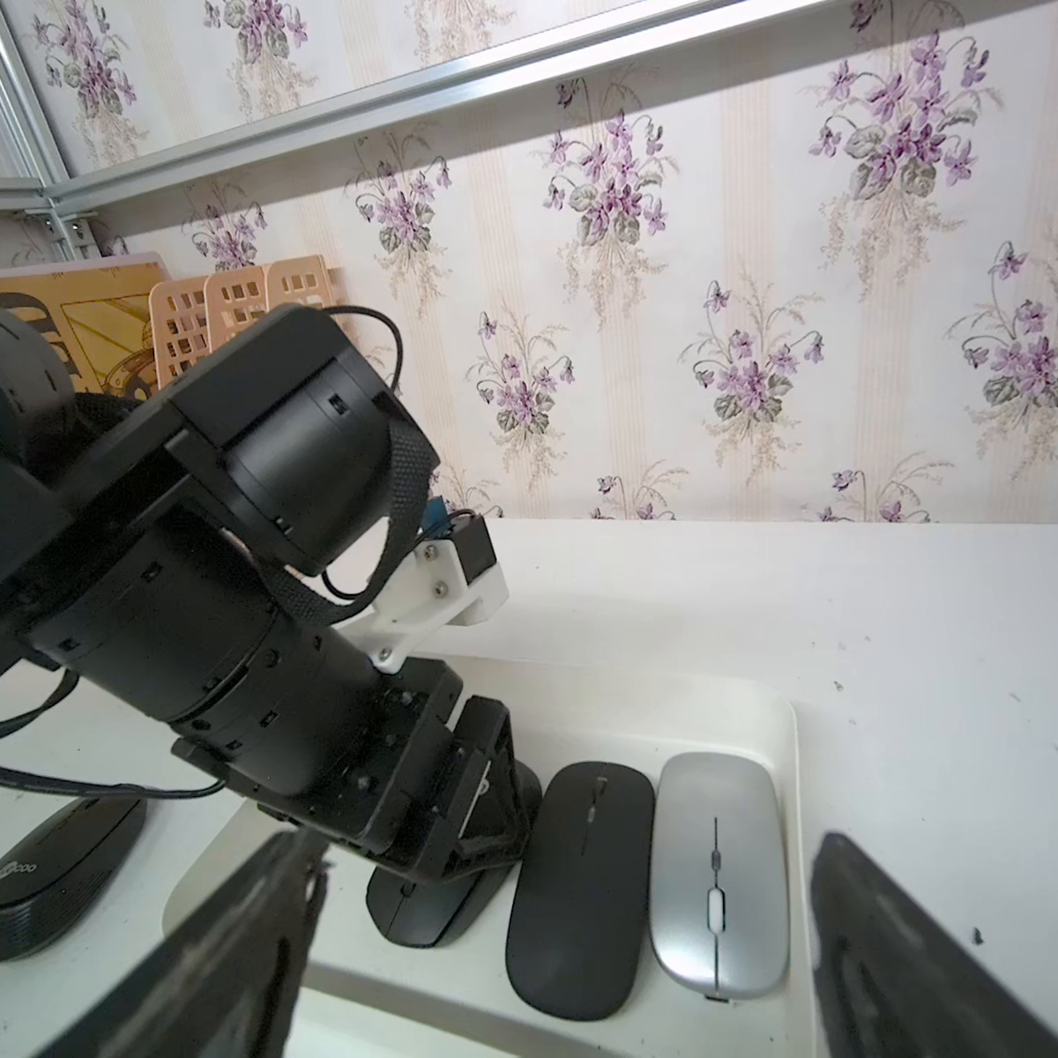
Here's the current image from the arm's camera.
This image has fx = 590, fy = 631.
[INFO] object width the silver mouse located at column 719, row 865 (cm): 6.1
[INFO] the small black plastic computer mouse located at column 32, row 894 distance from lens (cm): 29.6
[INFO] viewer distance to the silver mouse located at column 719, row 865 (cm): 26.1
